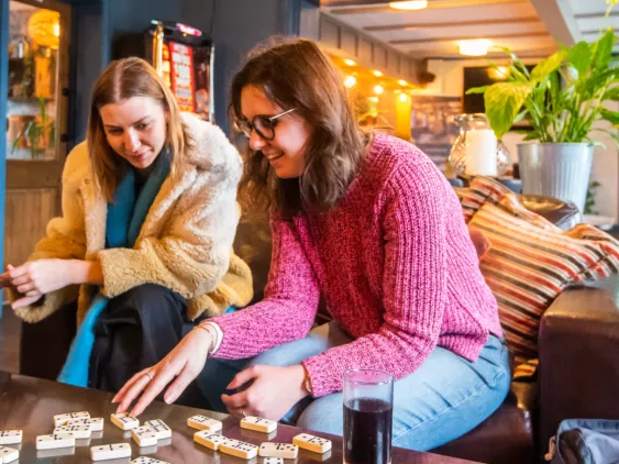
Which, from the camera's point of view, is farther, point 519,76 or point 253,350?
point 519,76

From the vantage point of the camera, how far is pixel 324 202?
54.0 inches

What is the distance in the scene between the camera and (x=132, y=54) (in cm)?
494

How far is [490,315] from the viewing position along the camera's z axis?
1539mm

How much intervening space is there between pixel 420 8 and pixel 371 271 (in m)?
6.44

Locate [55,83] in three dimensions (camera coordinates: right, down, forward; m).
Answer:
(-1.70, -0.99, 4.94)

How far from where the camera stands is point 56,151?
4.96 metres

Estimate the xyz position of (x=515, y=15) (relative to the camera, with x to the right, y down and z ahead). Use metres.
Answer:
(2.09, -2.22, 7.95)

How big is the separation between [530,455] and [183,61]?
13.8ft

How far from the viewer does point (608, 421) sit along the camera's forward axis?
1.37 metres

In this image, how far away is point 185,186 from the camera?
6.26 ft

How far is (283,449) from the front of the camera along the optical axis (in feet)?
3.23

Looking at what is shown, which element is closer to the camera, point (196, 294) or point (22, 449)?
point (22, 449)

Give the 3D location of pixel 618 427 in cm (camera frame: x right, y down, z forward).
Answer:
(52, 33, 137)

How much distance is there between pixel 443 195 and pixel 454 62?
10084mm

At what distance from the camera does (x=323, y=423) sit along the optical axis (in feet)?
4.17

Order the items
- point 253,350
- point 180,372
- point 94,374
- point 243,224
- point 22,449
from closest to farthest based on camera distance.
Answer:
point 22,449, point 180,372, point 253,350, point 94,374, point 243,224

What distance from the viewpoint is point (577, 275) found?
1.81 meters

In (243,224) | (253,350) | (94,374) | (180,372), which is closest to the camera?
(180,372)

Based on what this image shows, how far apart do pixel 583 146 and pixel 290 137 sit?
1998mm

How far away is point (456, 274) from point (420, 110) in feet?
33.8

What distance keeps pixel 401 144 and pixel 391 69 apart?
8.53 m

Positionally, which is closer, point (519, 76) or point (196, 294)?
point (196, 294)
